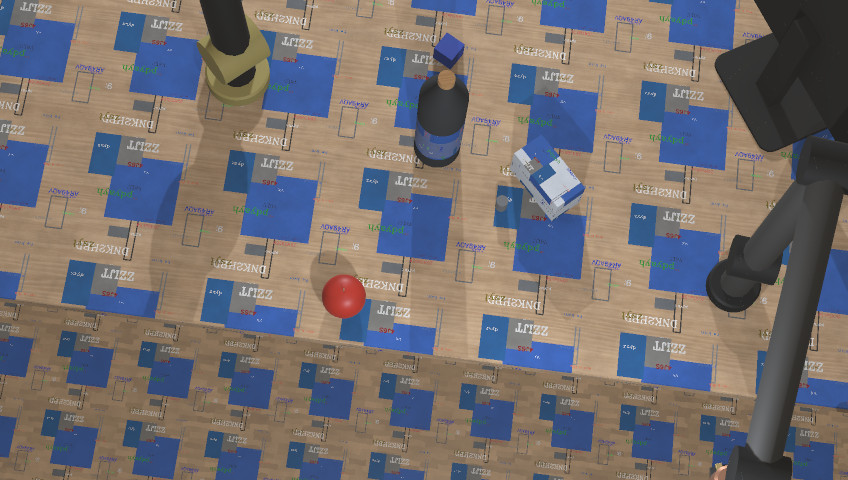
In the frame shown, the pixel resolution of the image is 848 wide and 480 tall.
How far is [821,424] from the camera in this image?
3.604 m

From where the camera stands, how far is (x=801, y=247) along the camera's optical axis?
7.352 feet

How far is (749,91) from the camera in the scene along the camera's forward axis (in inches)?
116.57

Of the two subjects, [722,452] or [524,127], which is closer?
[524,127]

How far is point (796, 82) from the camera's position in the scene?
9.749 feet

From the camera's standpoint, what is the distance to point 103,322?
3600 millimetres

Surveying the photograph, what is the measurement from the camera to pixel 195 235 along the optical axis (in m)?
2.828

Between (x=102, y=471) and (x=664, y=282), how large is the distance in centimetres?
141.7

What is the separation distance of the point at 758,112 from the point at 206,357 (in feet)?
4.640

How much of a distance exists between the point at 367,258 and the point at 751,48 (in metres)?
0.862

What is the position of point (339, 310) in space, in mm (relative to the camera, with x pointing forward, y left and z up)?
(2736, 151, -126)

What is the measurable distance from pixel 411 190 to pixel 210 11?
20.28 inches

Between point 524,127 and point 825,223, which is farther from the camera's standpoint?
point 524,127

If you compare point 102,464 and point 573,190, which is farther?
point 102,464

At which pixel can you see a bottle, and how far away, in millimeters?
[440,119], 2672 millimeters

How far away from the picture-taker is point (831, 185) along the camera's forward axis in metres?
2.235

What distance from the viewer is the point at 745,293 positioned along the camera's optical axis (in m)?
2.793

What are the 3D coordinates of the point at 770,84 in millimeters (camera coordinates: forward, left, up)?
(2906, -656, 294)

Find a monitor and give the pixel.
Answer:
(775,82)
